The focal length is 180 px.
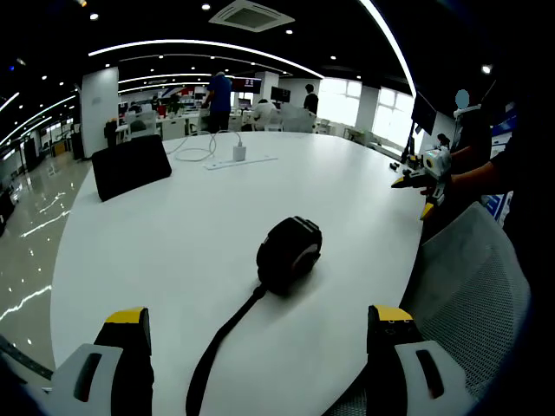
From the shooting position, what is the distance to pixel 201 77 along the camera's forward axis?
192.16 inches

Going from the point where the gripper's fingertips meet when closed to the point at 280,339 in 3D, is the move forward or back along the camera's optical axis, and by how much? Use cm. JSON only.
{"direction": "forward", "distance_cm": 6.0}

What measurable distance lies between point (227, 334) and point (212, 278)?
0.083 metres

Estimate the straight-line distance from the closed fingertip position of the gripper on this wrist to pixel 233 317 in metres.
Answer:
0.101

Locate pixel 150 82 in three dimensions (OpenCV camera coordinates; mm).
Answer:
(-4073, -4751, 4072)

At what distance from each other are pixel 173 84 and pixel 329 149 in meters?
6.780

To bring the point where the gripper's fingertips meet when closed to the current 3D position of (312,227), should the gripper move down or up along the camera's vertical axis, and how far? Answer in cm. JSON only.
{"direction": "up", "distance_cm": 4.9}

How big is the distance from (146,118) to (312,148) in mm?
2821

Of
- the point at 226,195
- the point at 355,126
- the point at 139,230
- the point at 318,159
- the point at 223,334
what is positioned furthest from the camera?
the point at 355,126

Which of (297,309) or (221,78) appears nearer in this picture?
(297,309)

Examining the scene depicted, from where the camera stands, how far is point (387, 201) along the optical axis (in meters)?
0.530

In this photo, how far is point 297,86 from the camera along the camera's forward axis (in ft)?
18.204

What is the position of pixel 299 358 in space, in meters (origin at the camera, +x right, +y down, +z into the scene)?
(0.034, 0.150, 0.157)

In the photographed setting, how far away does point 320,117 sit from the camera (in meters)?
5.589

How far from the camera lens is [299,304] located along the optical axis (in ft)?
0.710

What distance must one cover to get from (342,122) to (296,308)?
6.320 meters

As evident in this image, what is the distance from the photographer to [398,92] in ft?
10.718

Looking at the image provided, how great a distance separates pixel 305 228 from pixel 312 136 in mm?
1473

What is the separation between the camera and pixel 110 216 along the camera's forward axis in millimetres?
299

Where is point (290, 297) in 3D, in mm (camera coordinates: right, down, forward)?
(30, 101, 224)

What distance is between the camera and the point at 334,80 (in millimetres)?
4588

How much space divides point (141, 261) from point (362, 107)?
6.183m

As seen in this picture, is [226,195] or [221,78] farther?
[221,78]

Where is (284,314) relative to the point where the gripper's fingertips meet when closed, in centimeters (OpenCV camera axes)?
(1.6, 5.6, 8.8)

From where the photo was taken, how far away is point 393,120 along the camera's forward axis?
3792 millimetres

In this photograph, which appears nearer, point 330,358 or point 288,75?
point 330,358

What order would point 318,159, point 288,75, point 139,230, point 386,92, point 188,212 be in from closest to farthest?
point 139,230, point 188,212, point 318,159, point 386,92, point 288,75
